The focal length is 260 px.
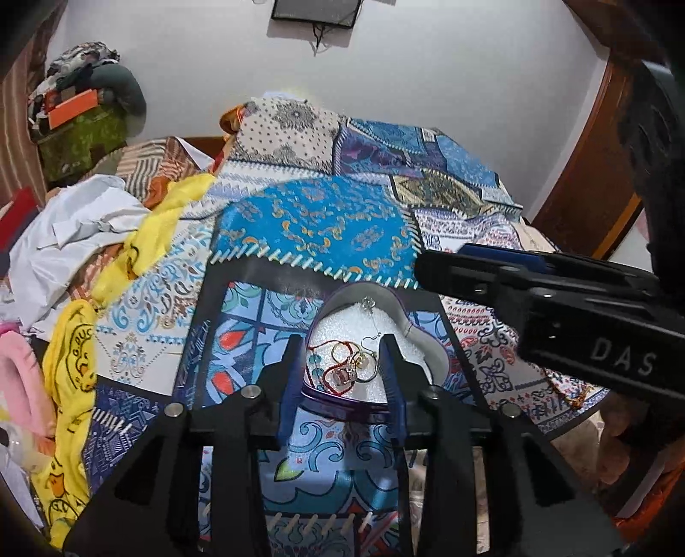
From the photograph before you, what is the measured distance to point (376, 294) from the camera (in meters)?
0.20

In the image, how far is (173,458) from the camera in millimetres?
44

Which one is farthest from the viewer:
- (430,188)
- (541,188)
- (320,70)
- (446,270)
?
(541,188)

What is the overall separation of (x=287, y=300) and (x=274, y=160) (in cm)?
38.9

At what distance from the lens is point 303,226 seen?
26.3cm

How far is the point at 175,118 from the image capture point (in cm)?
106.9

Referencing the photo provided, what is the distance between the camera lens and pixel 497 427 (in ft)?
0.19

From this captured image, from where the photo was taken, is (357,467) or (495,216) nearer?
(357,467)

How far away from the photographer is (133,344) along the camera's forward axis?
0.18 m

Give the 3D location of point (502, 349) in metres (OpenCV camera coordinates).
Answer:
(0.125, 0.057, 0.174)

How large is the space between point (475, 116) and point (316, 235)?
5.397 ft

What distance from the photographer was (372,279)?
25.4 cm

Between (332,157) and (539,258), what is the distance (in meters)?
0.52

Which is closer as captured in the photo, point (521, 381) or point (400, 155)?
point (521, 381)

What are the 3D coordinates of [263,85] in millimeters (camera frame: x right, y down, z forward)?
(-419, -998, 1071)

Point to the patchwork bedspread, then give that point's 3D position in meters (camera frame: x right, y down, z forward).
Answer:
(317, 223), at (-0.029, -0.058, 0.285)

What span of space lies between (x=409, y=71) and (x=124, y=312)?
1.56 meters

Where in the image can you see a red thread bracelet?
(332, 364)

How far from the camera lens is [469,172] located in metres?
0.68
